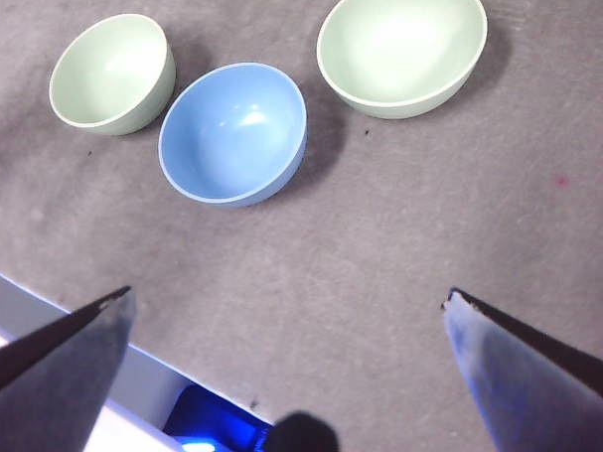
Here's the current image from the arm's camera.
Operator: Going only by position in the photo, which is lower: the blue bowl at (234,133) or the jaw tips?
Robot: The jaw tips are lower in the photo.
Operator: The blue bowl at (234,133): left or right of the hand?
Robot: It's left for the blue bowl at (234,133).
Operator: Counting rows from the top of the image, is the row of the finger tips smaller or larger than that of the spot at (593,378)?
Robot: The row number is smaller for the finger tips.
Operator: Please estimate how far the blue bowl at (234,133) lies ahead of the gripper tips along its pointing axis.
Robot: 324 mm forward.
